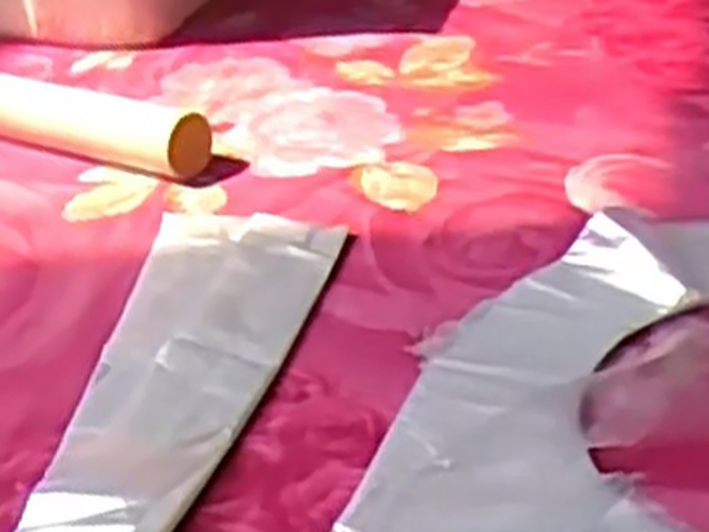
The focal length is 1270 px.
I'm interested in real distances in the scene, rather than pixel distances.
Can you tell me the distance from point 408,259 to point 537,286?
7.8cm

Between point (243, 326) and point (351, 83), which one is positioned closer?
point (243, 326)

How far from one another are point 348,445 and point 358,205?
199mm

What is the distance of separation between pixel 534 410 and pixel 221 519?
127mm

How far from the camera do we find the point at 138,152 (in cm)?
71.3

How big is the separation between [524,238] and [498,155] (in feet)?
0.297

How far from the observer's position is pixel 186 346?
1.840 feet

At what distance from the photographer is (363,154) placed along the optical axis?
2.383 feet

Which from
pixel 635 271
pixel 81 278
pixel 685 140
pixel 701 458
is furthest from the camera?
pixel 685 140

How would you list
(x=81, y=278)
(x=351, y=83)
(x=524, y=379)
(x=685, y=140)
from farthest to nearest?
(x=351, y=83)
(x=685, y=140)
(x=81, y=278)
(x=524, y=379)

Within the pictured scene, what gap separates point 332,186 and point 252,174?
0.167 feet

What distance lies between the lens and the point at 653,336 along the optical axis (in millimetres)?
534

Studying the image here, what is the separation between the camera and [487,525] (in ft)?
1.445

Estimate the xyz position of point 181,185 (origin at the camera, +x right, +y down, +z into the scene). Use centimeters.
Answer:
(-9.7, -4.6, 71.5)

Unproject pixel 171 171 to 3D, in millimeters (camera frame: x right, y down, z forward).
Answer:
(-103, -53, 711)

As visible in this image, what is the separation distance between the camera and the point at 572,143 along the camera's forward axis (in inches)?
27.95

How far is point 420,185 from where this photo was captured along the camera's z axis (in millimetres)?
687

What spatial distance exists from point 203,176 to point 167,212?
48 mm

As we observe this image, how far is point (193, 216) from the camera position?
0.682 metres

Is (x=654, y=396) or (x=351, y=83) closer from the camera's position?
(x=654, y=396)

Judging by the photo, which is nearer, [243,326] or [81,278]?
[243,326]

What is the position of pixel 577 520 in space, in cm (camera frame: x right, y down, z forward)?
(7.7, 8.8, 43.5)

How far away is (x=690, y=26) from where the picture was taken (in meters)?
0.856
